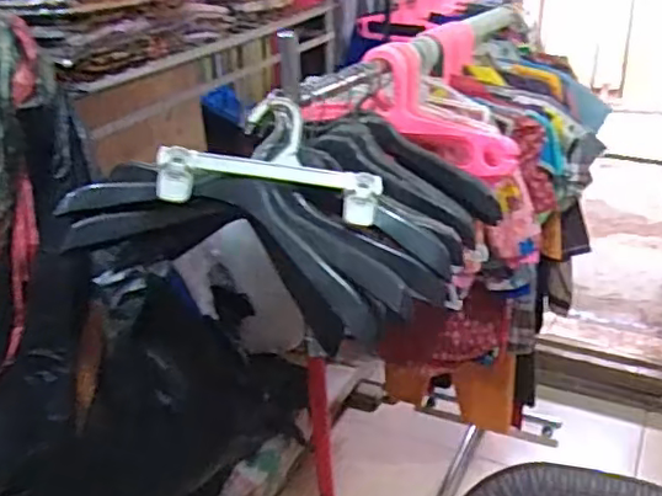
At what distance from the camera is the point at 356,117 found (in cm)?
106.9

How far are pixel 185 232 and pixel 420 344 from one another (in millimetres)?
571

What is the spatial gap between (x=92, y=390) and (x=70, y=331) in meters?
0.094

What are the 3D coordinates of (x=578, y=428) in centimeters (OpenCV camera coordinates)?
(70.4, 51.3, 201.3)

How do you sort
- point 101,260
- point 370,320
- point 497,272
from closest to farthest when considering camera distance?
point 370,320
point 101,260
point 497,272

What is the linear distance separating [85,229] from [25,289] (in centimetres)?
28.6

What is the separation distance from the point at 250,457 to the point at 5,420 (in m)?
0.721

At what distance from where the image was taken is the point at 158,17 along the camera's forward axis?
1.276m

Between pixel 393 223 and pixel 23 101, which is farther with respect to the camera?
pixel 23 101

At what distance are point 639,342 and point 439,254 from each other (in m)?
1.915

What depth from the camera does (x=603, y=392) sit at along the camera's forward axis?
213.1 cm

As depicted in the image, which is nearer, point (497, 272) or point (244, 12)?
point (497, 272)

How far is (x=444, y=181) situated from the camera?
99.8 centimetres

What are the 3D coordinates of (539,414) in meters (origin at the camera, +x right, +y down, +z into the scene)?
(0.599, 0.477, 2.035)

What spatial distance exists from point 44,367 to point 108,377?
0.307 ft

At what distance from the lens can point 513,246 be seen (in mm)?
1188

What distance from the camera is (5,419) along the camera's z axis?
101.2 centimetres

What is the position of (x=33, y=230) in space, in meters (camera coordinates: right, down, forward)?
(-0.449, -0.026, 1.056)

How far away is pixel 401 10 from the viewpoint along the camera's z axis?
8.053 feet

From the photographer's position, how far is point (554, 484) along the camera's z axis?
86.9 centimetres

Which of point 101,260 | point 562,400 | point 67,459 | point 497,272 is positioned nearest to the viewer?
point 101,260

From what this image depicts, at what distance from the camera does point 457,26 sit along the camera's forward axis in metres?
1.304

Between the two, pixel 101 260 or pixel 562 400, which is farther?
pixel 562 400
